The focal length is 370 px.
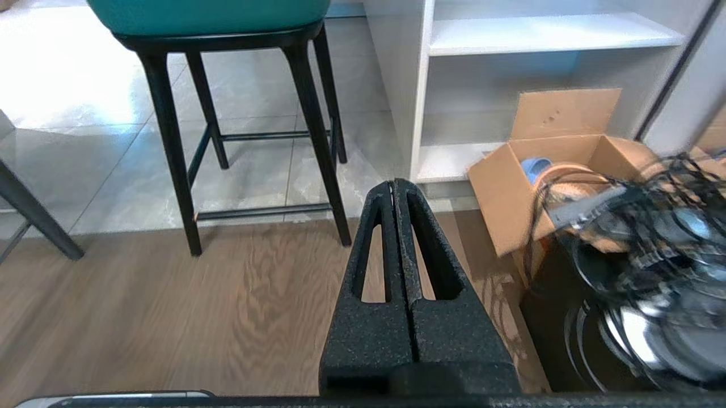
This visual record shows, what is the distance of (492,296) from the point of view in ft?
2.737

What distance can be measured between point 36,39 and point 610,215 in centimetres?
294.9

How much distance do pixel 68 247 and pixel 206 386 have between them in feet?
1.741

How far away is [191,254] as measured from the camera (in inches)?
36.68

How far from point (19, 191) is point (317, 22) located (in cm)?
73.4

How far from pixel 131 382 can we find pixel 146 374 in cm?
2.8

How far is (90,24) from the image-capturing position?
231.1cm

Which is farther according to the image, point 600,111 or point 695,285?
point 600,111

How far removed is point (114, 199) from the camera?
1104 millimetres

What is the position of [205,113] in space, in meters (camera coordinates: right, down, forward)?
(-0.453, -0.262, 1.040)

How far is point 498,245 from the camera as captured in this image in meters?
0.748

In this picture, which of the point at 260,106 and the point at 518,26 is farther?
the point at 260,106

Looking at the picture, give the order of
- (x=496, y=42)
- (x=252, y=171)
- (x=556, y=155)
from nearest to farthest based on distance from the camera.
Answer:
1. (x=496, y=42)
2. (x=556, y=155)
3. (x=252, y=171)

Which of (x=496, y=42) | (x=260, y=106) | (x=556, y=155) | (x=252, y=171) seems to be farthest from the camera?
(x=260, y=106)

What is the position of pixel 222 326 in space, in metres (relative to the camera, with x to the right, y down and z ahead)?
(-0.311, 0.266, 0.797)

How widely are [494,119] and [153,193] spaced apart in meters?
1.088

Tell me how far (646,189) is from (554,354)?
331 millimetres

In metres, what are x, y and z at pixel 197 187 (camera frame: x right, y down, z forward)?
(-0.521, -0.054, 1.137)

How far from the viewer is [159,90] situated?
0.681 meters

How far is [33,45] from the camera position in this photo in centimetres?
205.0

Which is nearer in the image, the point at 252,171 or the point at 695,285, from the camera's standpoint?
the point at 695,285

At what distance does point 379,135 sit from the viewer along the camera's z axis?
1.328 meters

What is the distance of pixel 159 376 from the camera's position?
72.3 cm
